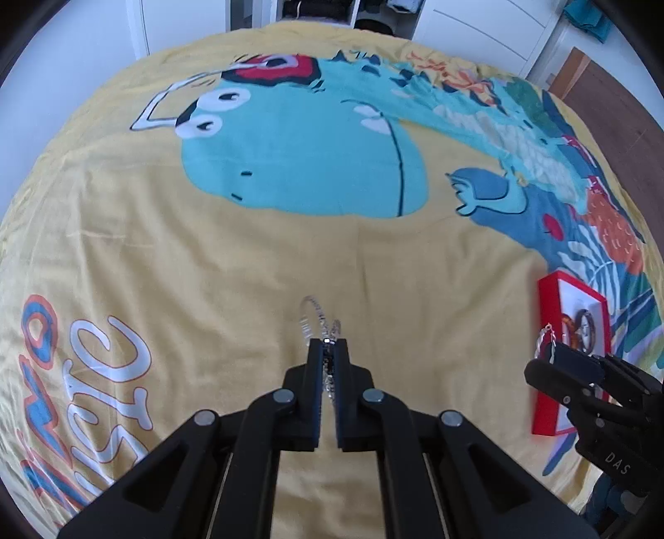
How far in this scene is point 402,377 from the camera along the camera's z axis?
19.8cm

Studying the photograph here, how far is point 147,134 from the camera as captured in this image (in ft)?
0.849

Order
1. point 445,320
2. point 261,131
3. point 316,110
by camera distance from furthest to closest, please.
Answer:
point 316,110, point 261,131, point 445,320

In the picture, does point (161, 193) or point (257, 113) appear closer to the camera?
point (161, 193)

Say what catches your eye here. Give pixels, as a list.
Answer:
- silver beaded chain [321,319]
- hoop [545,340]

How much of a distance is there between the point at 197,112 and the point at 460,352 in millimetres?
461

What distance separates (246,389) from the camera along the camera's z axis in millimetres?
180

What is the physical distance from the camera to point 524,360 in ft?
0.706

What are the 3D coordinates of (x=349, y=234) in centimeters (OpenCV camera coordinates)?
(1.9, -4.1, 22.9)

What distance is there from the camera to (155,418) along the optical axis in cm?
15.5

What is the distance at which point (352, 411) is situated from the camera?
70 millimetres

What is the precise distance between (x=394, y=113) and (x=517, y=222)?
251 mm

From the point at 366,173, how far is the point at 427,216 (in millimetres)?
85

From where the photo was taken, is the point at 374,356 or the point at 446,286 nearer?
the point at 374,356

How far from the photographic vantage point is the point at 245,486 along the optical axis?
38 mm

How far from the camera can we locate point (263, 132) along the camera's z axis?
0.915 feet

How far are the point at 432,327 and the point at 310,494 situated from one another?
182mm

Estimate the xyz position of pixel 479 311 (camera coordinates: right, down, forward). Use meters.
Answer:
(0.156, 0.032, 0.229)
